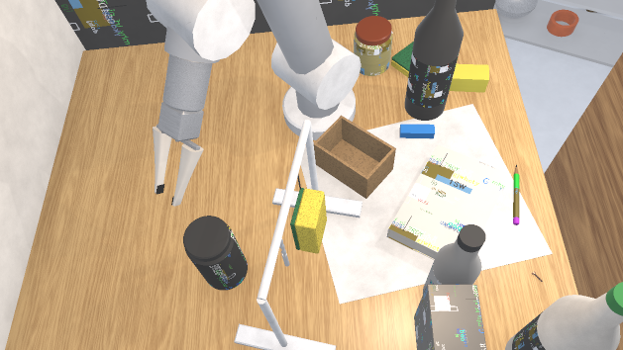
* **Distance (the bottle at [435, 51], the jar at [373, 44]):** 17.4 cm
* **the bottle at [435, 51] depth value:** 84.5 cm
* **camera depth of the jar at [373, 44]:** 99.0 cm
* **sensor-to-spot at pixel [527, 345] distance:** 67.8 cm
